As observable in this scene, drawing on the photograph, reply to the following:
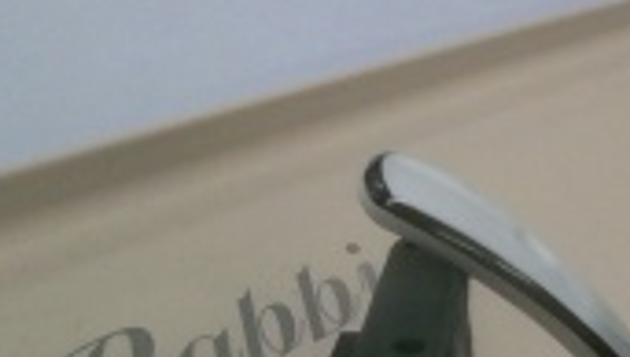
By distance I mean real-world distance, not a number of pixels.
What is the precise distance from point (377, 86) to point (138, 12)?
0.222 feet

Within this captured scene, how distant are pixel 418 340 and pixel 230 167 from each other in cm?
11.4

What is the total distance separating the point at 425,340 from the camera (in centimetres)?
7.6

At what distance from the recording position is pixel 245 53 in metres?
0.223

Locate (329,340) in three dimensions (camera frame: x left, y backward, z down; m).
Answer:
(-0.003, -0.156, 0.031)

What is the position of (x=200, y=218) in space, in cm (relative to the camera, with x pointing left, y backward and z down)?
(2.3, -17.5, 0.9)

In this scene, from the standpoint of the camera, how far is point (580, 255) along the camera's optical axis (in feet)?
0.596

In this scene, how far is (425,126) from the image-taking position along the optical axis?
209mm

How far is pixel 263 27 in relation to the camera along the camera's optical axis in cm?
23.3

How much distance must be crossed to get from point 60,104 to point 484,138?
101mm

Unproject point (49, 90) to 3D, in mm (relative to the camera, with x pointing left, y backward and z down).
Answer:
(58, -201, -19)

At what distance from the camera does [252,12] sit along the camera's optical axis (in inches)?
9.38

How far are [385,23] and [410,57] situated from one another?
3.5cm

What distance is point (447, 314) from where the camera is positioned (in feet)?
0.268

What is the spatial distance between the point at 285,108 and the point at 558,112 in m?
0.080

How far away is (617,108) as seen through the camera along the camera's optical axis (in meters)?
0.229

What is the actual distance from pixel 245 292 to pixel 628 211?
10.0cm

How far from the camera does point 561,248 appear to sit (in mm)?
182
